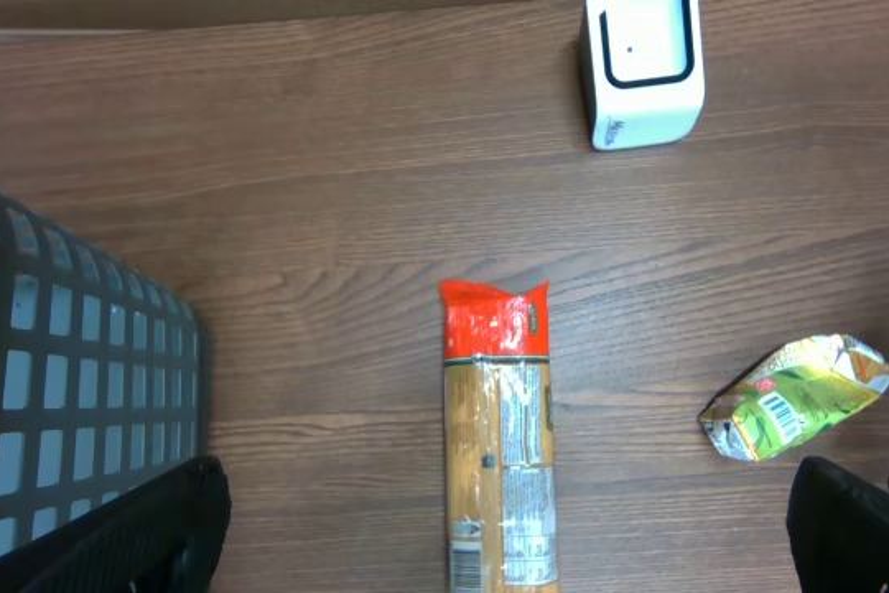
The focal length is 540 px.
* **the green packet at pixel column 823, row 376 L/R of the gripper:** Right
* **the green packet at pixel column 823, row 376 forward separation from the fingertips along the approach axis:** 26.9 cm
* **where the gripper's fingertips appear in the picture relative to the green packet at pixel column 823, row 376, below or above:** Below
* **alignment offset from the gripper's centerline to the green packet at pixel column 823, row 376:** 24.9 cm to the right, 16.1 cm down
